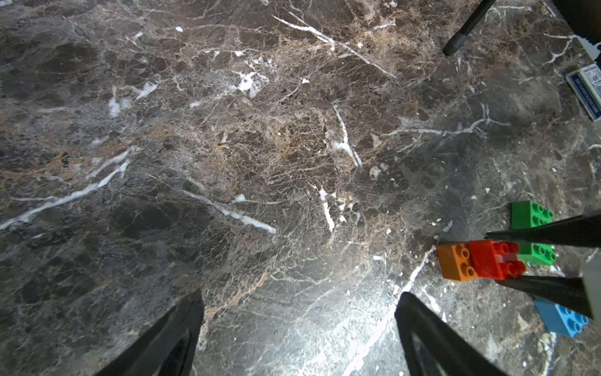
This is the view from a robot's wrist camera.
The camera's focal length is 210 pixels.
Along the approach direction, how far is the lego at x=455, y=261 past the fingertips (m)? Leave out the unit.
0.088

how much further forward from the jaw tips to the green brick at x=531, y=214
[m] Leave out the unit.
0.144

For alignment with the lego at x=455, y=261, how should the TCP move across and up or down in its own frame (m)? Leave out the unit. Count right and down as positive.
(+0.156, +0.069)

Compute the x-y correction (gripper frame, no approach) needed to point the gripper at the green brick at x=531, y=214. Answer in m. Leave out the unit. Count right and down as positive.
(+0.280, +0.057)

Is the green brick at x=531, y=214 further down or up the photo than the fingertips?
up

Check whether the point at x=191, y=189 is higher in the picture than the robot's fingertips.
yes

